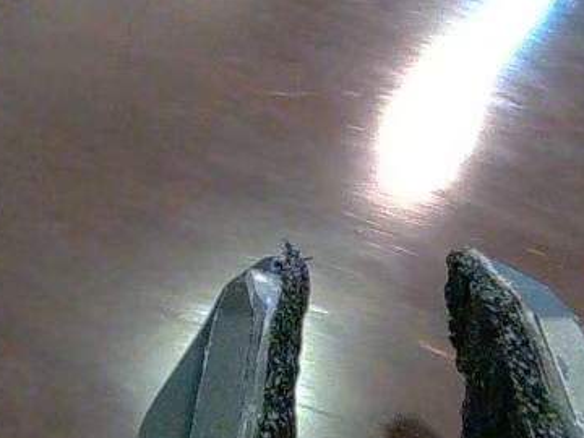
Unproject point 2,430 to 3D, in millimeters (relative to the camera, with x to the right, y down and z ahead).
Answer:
(-44, 32, 102)

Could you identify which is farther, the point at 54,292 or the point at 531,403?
the point at 54,292

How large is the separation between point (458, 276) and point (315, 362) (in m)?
0.033

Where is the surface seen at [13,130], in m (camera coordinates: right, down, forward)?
(-0.063, -0.020, 0.150)

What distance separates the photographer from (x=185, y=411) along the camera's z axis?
76 millimetres

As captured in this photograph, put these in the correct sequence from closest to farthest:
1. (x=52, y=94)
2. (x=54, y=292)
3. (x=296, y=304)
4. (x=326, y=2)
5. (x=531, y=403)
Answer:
1. (x=531, y=403)
2. (x=296, y=304)
3. (x=54, y=292)
4. (x=52, y=94)
5. (x=326, y=2)

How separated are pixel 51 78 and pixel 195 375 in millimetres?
113

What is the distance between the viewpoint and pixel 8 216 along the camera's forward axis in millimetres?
132

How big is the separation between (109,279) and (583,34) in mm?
223

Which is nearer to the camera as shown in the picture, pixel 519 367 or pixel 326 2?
pixel 519 367

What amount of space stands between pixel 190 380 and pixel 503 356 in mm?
38

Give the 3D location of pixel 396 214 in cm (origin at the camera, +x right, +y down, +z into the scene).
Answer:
(2.5, -0.1, 15.7)

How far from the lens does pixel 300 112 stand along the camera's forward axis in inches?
7.09

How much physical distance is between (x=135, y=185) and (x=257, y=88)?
5.4 centimetres

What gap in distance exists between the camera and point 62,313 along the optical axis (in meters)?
0.119

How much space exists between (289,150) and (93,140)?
1.87 inches

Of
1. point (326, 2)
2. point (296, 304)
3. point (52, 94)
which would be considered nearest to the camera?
point (296, 304)

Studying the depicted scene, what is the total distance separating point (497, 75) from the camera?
0.718 feet

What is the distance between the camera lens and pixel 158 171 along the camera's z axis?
15.1cm

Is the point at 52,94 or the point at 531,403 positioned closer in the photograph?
the point at 531,403

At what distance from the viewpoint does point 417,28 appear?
0.759 ft

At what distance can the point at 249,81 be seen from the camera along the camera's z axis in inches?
7.28

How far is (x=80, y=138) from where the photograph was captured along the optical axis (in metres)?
0.153
